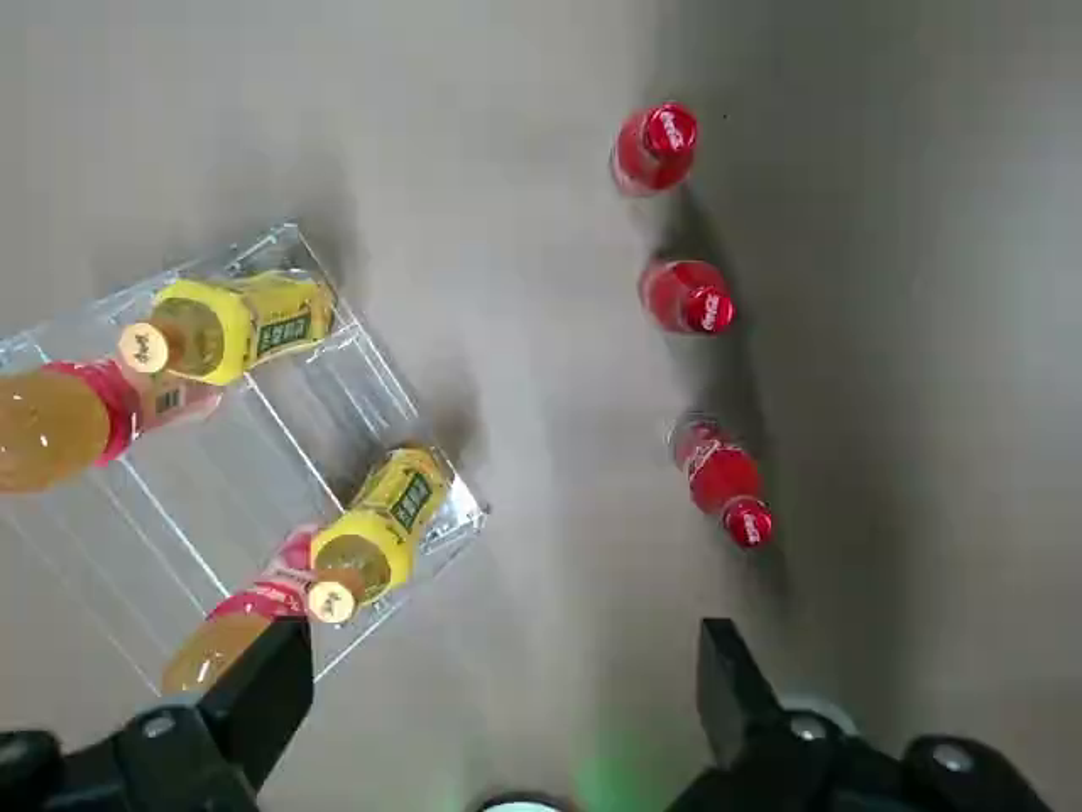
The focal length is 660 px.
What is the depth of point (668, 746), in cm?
67.7
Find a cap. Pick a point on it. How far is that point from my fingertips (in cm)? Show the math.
Where the fingertips would meet: at (509, 628), depth ≈ 15.6 cm
Cap: at (670, 136), depth ≈ 37.5 cm
Forward = object depth - fingertip depth = 37.5 - 15.6 = 21.9 cm
Right of the fingertips ≈ 8.1 cm
Down from the fingertips ≈ -21.1 cm
Straight-line distance = sqrt(forward^2 + right^2 + down^2) = sqrt(21.9^2 + 8.1^2 + (-21.1)^2) = 31.5 cm
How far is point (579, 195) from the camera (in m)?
0.54
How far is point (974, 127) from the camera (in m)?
0.51
